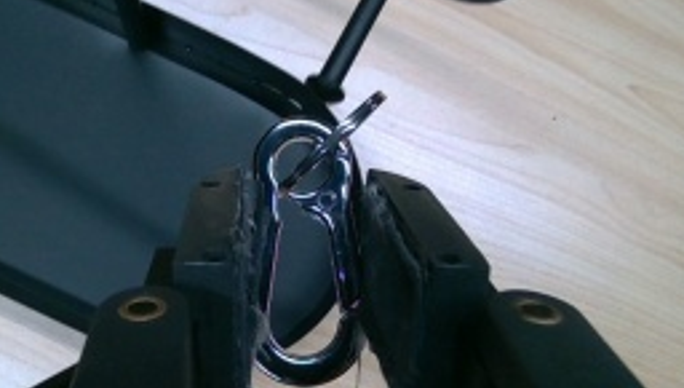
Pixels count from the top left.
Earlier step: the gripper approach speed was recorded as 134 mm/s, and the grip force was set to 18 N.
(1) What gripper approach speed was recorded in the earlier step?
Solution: The recorded gripper approach speed was 134 mm/s.
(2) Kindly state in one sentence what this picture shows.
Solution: The picture shows a silver carabiner clip with a ring held between the black jaws of a gripper, above a dark object on a light wood-grain surface.
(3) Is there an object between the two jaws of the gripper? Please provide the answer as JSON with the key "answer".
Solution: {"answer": "yes"}
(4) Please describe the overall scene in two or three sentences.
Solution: A black two-jawed gripper holds a shiny silver carabiner clip with a metal ring attached to it. Behind the clip is a dark, tray-like object with a raised rim and thin dark rods. The surface underneath is light in colour and has a wood-grain pattern.
(5) Estimate depth: the spot at <661, 100>. In inches, please. Round it.
Solution: Somewhere near 14in.
